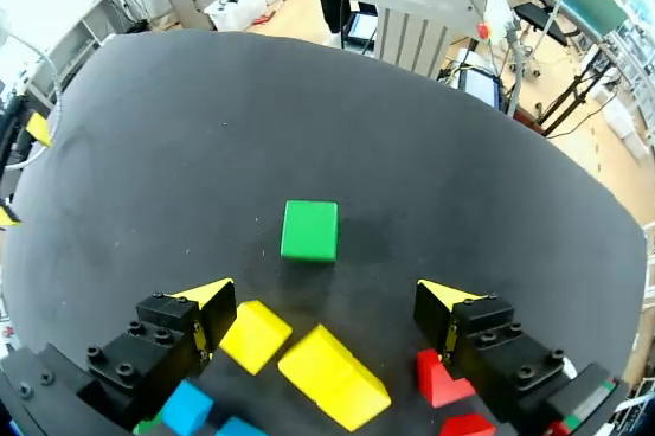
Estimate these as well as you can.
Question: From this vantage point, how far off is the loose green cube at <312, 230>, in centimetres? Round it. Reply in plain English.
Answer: Seen from the camera, the loose green cube at <312, 230> lies at a depth of 14 cm.

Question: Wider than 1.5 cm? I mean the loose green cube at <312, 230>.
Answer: yes

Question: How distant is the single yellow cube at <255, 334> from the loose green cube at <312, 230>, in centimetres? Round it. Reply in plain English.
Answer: The distance separating the loose green cube at <312, 230> and the single yellow cube at <255, 334> is roughly 7 cm.

